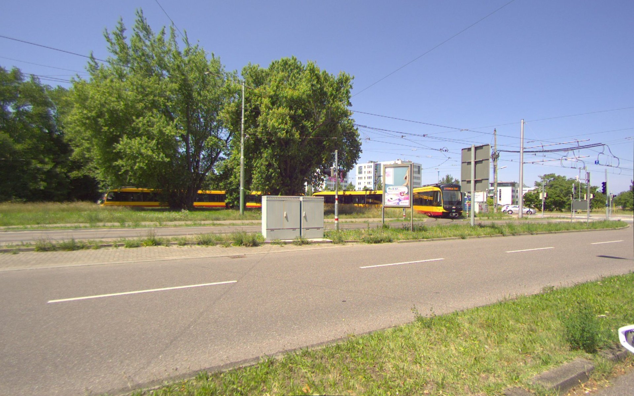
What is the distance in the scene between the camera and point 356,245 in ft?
37.1

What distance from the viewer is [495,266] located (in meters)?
7.66

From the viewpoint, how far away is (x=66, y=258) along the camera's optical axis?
27.5 ft

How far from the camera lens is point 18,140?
5653 centimetres

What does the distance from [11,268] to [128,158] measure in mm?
25251

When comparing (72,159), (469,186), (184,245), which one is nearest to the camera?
(184,245)

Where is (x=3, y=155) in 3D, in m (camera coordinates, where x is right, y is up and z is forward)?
(-58.26, 8.02, 59.89)

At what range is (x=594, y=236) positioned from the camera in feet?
49.5

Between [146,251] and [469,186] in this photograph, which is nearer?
[146,251]

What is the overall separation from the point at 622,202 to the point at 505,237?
75.4m

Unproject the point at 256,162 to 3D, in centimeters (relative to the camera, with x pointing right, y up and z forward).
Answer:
(-527, 306, 2731)

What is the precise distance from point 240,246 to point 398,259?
5251 mm

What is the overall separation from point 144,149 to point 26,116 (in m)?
52.1

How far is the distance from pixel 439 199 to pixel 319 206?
22.3 meters

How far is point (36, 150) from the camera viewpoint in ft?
187

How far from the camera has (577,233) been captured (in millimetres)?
16953

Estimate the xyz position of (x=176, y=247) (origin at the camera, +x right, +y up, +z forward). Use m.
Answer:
(-4.57, -1.44, 10.41)

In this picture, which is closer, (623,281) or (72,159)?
(623,281)

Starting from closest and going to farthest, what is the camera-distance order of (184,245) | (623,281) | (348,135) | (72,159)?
(623,281), (184,245), (348,135), (72,159)

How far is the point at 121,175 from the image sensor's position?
3550 cm

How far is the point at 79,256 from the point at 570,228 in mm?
24954

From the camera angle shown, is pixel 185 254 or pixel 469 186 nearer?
pixel 185 254

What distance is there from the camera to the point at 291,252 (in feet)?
32.3
